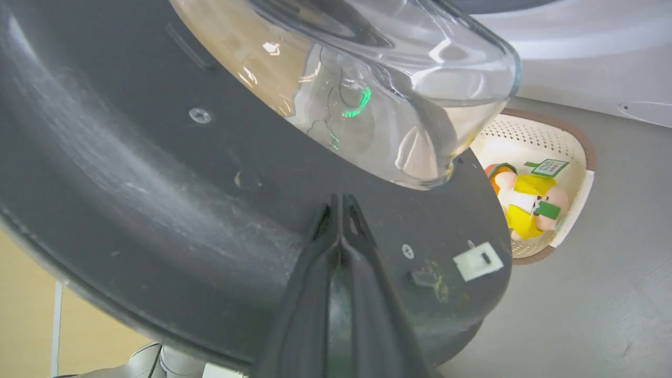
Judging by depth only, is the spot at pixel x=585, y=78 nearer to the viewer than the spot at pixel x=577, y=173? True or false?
True
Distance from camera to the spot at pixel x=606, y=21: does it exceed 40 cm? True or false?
False
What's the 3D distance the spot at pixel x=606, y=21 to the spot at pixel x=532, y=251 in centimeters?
30.6 cm
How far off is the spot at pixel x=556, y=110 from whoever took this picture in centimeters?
46.6 cm
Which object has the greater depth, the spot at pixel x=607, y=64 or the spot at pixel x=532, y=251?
The spot at pixel x=532, y=251
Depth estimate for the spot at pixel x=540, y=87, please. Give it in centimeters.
40.5 cm
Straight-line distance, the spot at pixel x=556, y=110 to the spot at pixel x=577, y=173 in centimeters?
16.0 cm
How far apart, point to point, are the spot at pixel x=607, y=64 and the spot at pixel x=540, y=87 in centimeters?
14.0 cm
